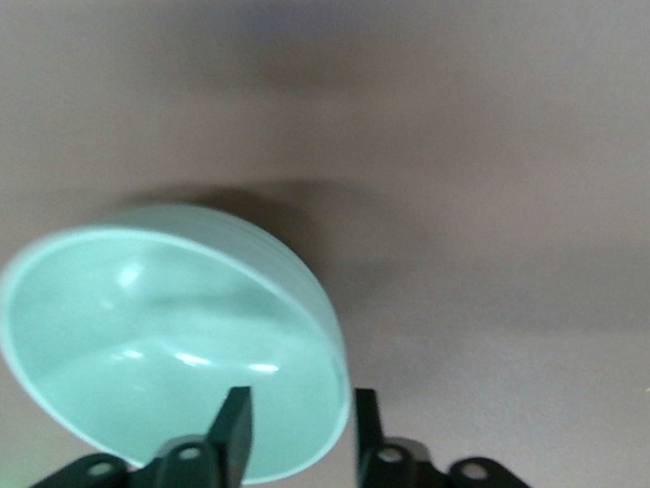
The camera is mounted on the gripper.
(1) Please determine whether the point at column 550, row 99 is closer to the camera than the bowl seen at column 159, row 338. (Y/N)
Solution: Y.
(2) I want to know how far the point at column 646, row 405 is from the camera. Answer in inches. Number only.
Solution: 9.0
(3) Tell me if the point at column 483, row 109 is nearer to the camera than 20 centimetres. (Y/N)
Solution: Y.
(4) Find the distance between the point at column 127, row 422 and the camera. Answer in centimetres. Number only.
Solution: 21.2
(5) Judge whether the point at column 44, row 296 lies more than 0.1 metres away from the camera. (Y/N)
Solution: Y.
